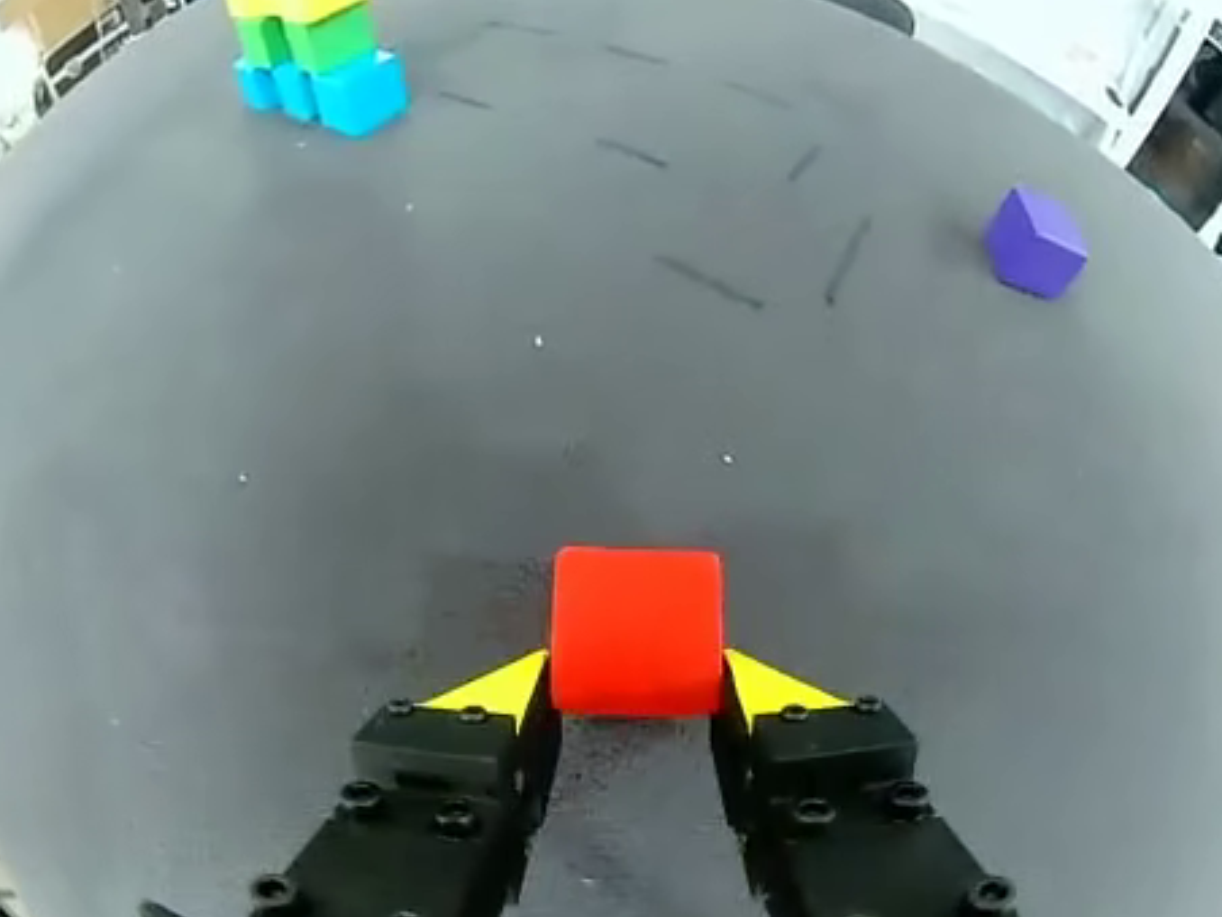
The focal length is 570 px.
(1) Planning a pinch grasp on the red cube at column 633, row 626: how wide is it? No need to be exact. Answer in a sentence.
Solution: Edge to edge, the red cube at column 633, row 626 spans 0.03 metres.
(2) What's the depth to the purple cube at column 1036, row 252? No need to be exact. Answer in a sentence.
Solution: From where the picture was taken, the purple cube at column 1036, row 252 is about 0.17 metres away.
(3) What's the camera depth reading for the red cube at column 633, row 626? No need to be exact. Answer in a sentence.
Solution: The estimated depth of the red cube at column 633, row 626 from the camera is 0.10 metres.
